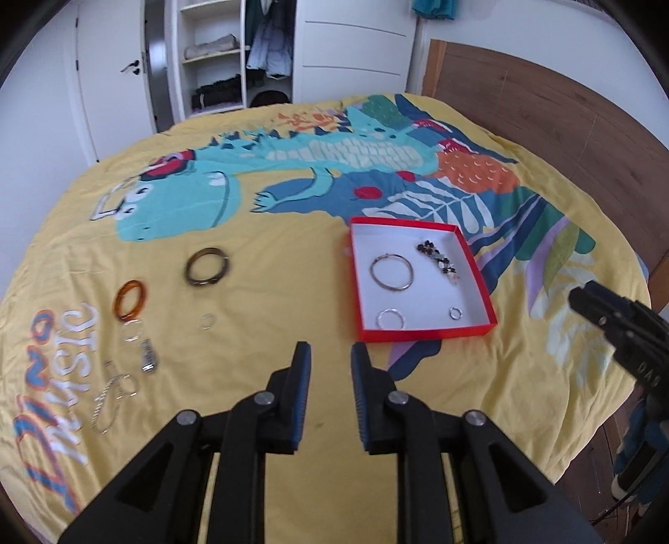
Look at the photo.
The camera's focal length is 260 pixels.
The dinosaur-print bedspread at (293, 260) appears at a camera distance of 40 centimeters.
The red box at (427, 335) is at a depth of 32 centimeters.
The depth of the surface at (355, 71) is 115 centimeters.
The distance between the camera and the surface at (225, 271) comes out to 38 centimeters.
Of the surface at (280, 471) and the surface at (279, 301), the camera is farther from the surface at (279, 301).
Checking the surface at (167, 335) against the surface at (265, 73), the one with less depth is the surface at (167, 335).
The photo places the surface at (233, 238) at a depth of 42 centimeters.
